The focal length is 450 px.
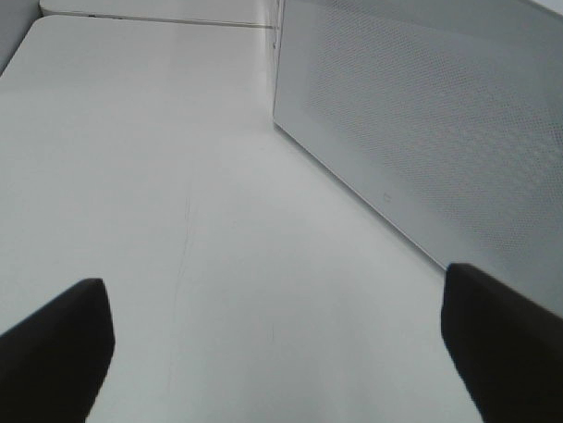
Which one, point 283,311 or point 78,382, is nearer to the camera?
point 78,382

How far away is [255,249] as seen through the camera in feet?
1.41

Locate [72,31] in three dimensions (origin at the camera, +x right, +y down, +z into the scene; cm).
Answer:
(-29.5, -25.5, 63.9)

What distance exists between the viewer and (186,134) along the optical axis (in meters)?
0.52

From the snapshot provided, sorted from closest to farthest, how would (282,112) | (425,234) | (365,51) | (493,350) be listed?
(493,350) < (365,51) < (425,234) < (282,112)

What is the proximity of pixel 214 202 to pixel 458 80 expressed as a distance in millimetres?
254

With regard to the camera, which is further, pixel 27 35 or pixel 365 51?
pixel 27 35

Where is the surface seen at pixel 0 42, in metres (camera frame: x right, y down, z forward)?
(-0.353, -0.212, 0.567)

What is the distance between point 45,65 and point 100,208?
26.3 cm

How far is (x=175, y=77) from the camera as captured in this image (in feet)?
1.93

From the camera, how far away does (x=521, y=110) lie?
0.30 metres

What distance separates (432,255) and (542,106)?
18.1cm

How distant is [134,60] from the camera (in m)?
0.60

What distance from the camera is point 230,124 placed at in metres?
0.54

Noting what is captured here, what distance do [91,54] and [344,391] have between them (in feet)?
1.72

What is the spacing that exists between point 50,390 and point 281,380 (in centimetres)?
28.5

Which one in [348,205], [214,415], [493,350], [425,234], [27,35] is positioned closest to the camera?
[493,350]

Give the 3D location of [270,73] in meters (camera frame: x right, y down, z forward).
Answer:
(-0.015, -0.185, 0.606)

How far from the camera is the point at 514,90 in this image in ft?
0.97

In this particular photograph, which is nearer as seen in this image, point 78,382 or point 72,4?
point 78,382

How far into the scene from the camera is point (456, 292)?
114mm

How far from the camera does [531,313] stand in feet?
0.30

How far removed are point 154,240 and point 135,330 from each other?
0.09 m
